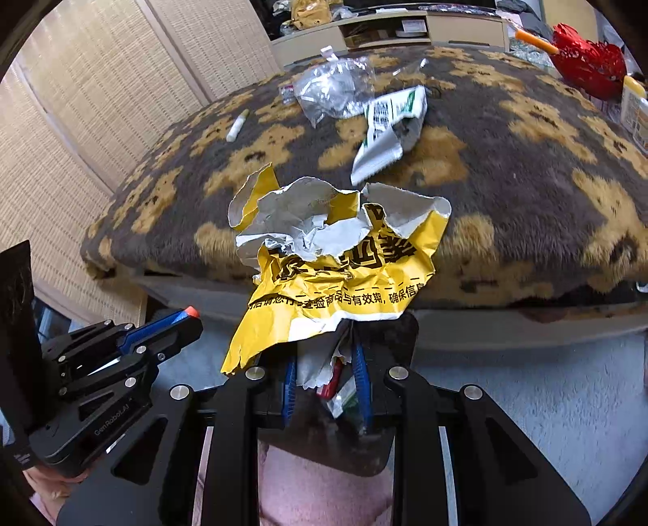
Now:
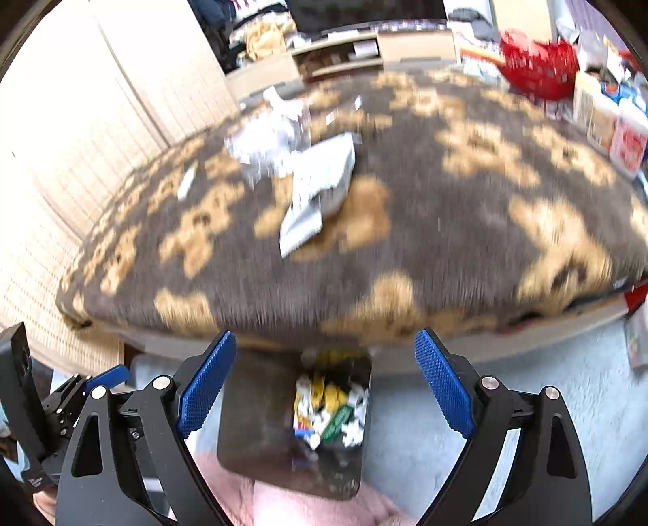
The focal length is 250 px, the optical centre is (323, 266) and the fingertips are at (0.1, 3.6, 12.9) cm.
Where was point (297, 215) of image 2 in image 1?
[373, 144]
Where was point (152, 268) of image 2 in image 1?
[194, 203]
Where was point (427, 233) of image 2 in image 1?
[504, 183]
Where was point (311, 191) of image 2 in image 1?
[392, 119]
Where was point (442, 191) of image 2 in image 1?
[512, 151]
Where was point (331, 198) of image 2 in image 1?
[408, 137]
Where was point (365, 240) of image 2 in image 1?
[444, 180]
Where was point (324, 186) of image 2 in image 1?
[407, 114]
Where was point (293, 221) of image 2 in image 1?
[367, 149]
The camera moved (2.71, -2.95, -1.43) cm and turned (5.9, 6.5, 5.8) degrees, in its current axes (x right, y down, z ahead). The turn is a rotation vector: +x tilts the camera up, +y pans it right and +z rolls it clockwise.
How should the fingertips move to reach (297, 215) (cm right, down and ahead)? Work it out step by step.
Same point in image 1: (373, 144)
Lens distortion: too large to triangulate
Depth ≈ 16.9 cm
Right of the camera = (x - centre x) * depth / focal length = (297 - 323) * 16.9 / 250 = -1.8 cm
Down from the camera = (y - centre y) * depth / focal length = (215 - 266) * 16.9 / 250 = -3.4 cm
Offset = (right, down, depth) - fingertips = (-1.8, -3.4, 16.9) - (0.1, 3.6, 12.9) = (-1.9, -7.0, 4.0) cm
Would the fingertips close on that exact spot? no
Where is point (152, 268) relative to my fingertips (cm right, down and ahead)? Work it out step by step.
Same point in image 1: (194, 203)
Lens distortion: too large to triangulate
Depth ≈ 23.5 cm
Right of the camera ≈ -19.4 cm
Down from the camera ≈ 0.2 cm
Offset = (right, down, depth) - fingertips = (-19.4, 0.2, 23.5) - (0.1, 3.6, 12.9) = (-19.5, -3.4, 10.6) cm
Would the fingertips close on that exact spot? no
